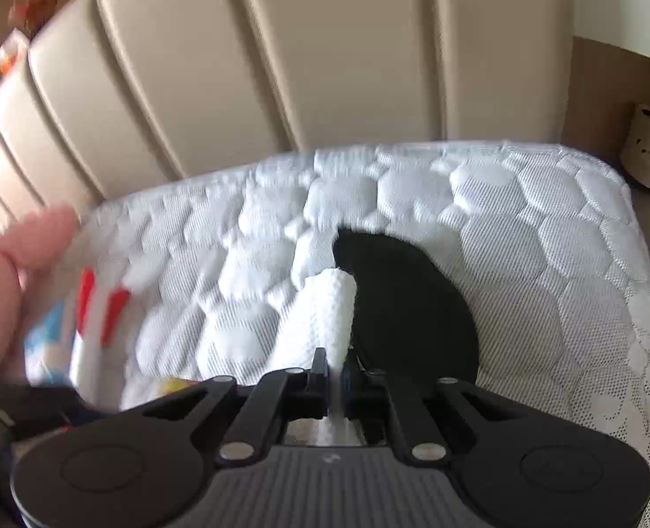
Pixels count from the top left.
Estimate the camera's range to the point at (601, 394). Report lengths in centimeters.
Depth: 14.1 centimeters.
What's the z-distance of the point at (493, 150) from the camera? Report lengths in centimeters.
29.8 centimeters or so.
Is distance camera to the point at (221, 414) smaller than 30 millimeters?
no
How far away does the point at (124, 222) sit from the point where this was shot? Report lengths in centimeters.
The point at (124, 222) sits about 39.7 centimeters away.
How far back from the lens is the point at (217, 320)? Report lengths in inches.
It's about 10.1 inches away.
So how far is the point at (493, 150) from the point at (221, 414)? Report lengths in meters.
Close to 0.344 meters.
